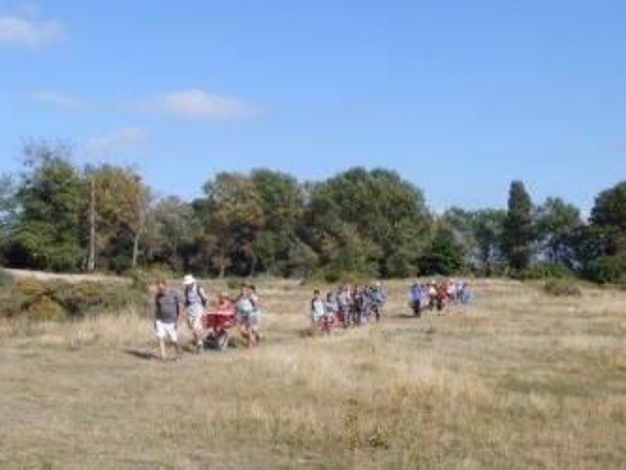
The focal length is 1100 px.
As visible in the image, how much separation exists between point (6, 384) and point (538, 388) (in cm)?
852

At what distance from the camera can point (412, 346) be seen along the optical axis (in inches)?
980

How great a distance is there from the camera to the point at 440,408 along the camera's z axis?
14773mm

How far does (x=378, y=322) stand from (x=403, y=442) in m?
23.9

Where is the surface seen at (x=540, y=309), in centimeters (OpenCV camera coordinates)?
(886, 290, 4330)

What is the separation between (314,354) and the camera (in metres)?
21.6

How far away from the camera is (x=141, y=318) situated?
32993mm

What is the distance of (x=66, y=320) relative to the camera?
1377 inches

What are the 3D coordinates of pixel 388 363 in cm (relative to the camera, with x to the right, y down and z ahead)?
(136, 234, 2011)

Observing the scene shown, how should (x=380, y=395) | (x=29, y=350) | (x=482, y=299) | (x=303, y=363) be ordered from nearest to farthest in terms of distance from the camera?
(x=380, y=395), (x=303, y=363), (x=29, y=350), (x=482, y=299)

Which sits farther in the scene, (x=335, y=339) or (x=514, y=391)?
(x=335, y=339)

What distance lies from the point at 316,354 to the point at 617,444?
9.82m

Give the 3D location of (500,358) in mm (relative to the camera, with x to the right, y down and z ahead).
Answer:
(3856, 2529, 22774)

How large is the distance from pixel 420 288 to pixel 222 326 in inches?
623

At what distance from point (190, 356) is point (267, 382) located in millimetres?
5543

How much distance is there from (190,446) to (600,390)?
320 inches

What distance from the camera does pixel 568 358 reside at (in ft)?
74.2

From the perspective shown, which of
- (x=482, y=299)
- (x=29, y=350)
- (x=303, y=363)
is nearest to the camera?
(x=303, y=363)

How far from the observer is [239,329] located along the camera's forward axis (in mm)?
28801

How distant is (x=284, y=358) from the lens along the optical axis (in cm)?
2037

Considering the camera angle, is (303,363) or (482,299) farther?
(482,299)

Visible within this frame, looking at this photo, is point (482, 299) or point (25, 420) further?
point (482, 299)

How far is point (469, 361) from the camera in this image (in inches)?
846
